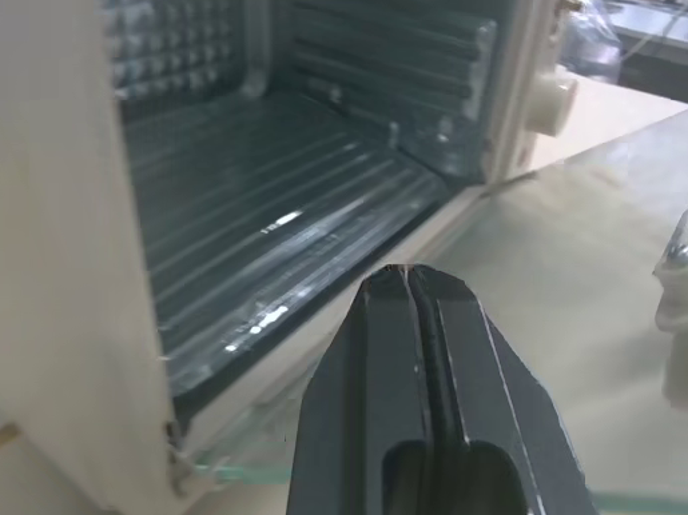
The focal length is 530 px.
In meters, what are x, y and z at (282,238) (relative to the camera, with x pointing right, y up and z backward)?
(-0.030, 0.010, -0.263)

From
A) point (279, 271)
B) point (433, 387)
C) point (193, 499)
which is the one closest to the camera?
point (433, 387)

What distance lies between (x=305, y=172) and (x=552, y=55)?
6.65 inches

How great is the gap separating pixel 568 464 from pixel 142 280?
109 mm

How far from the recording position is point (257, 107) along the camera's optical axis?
1.277ft

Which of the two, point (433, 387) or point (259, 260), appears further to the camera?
point (259, 260)

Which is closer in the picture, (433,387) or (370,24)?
(433,387)

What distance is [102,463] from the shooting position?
0.16 meters

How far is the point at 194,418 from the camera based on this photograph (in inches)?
6.63

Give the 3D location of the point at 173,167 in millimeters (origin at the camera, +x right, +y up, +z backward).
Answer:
(-100, 53, -313)

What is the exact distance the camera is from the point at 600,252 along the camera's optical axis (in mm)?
317

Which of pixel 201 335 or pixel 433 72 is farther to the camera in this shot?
pixel 433 72

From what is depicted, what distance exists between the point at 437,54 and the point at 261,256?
0.18 metres

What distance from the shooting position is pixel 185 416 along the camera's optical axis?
0.554ft

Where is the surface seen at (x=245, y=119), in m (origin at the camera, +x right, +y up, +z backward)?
(-0.069, 0.097, -0.372)

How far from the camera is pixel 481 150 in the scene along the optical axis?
32.8 cm

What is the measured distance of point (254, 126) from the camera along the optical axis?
0.37 m

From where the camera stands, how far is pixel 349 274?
0.791 ft

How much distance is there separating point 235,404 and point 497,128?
0.23 meters

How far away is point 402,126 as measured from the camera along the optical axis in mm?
359

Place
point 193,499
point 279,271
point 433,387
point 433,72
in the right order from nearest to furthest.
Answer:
point 433,387, point 193,499, point 279,271, point 433,72

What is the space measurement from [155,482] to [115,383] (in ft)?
0.13

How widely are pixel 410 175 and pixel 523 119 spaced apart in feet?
0.26
